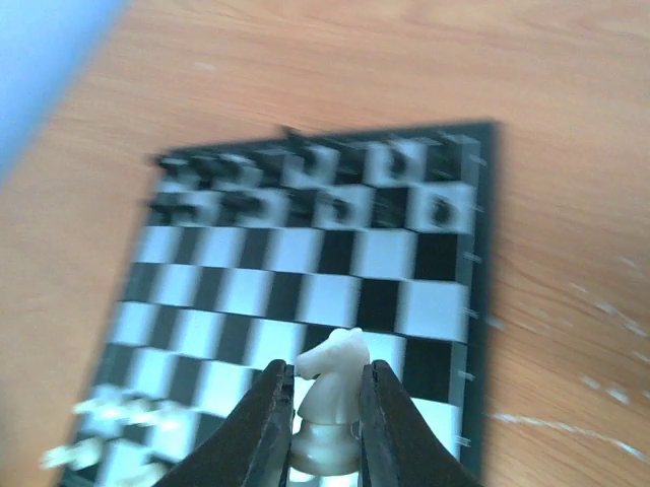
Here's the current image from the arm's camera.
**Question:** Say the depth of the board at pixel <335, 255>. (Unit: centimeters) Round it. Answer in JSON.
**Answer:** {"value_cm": 26}

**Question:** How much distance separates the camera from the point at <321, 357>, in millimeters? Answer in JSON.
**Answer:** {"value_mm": 96}

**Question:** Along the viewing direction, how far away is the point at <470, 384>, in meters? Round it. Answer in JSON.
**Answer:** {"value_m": 0.20}

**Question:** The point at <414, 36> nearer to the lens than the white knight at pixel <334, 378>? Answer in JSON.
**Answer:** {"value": false}

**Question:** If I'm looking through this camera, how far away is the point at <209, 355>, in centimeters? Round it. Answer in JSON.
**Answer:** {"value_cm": 27}

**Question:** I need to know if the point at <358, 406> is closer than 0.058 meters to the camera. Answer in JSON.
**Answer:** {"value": false}

